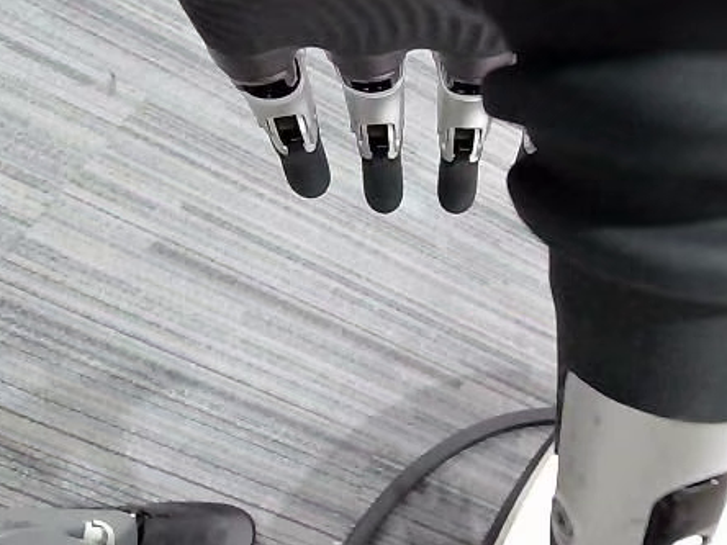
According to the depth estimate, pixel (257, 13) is 0.086 meters from the camera.
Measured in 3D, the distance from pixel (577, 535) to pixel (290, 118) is 0.131 meters.
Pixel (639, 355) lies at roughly 0.057 meters from the camera.
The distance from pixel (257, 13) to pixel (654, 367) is 0.079 meters.
